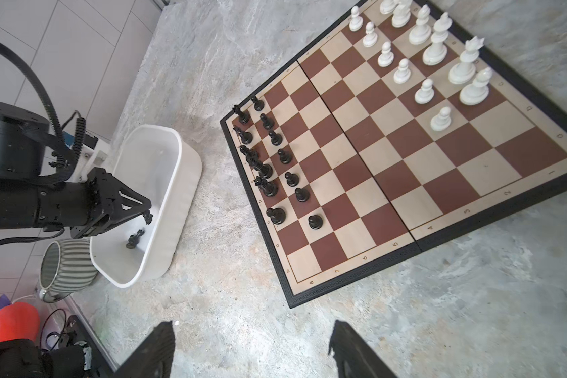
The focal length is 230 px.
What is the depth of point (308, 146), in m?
0.293
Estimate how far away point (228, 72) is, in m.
0.419
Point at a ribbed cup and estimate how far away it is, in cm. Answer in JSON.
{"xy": [62, 268], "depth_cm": 42.5}
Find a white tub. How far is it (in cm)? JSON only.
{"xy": [185, 184], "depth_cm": 36.0}
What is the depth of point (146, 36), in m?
0.629
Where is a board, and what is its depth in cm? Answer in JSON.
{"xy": [394, 163], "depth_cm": 24.1}
